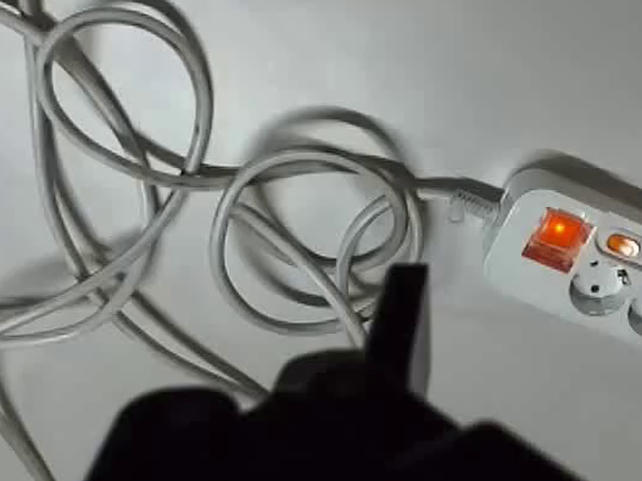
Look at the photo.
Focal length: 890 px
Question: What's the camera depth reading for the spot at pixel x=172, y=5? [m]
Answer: About 0.527m

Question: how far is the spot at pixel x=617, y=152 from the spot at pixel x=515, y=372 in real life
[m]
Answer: About 0.172m

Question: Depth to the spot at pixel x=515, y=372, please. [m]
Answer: About 0.612m

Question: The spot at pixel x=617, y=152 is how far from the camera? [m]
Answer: About 0.537m

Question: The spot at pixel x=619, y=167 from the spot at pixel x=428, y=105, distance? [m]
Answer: About 0.128m

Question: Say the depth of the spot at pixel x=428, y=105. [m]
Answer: About 0.536m

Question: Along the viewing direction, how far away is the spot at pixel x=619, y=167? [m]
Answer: About 0.541m

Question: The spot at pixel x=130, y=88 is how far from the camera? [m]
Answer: About 0.550m

